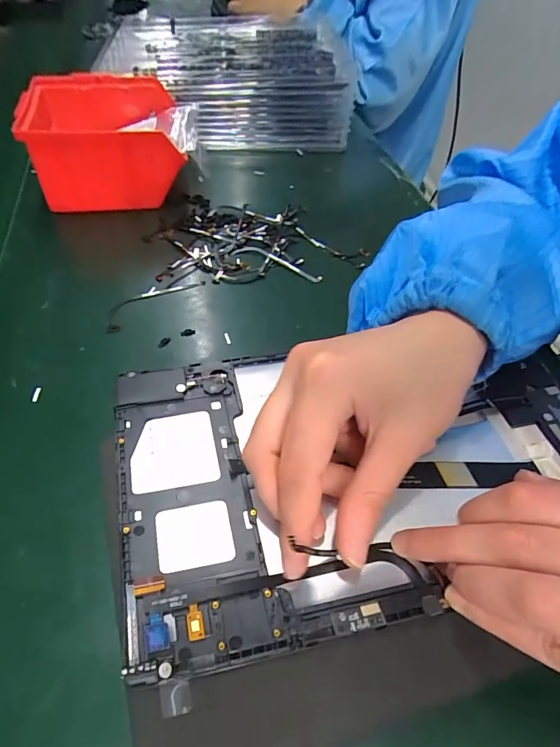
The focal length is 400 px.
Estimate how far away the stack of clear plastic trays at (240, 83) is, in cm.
48.3
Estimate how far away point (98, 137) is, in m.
0.35
